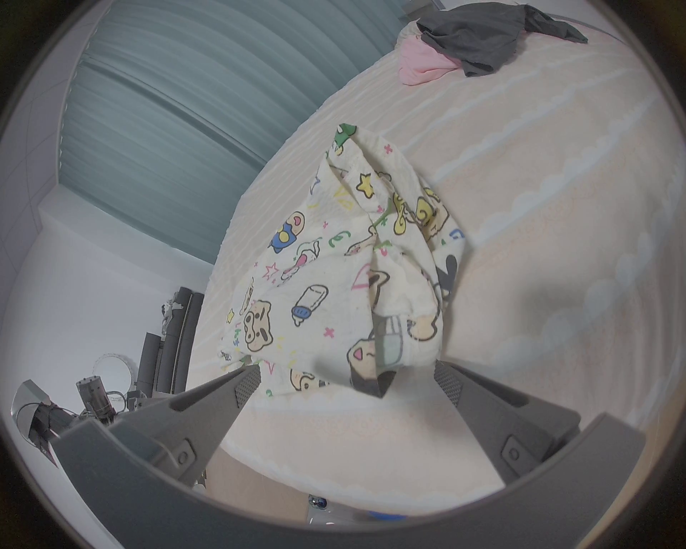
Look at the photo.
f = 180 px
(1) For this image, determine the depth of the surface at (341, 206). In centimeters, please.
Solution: 16.5cm
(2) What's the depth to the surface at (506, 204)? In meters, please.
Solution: 0.098m
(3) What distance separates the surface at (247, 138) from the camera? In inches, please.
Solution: 44.8in
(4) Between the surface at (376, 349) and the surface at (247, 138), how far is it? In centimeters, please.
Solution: 169.8cm
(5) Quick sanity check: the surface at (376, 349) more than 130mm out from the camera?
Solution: no
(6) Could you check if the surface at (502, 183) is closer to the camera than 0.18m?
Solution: yes
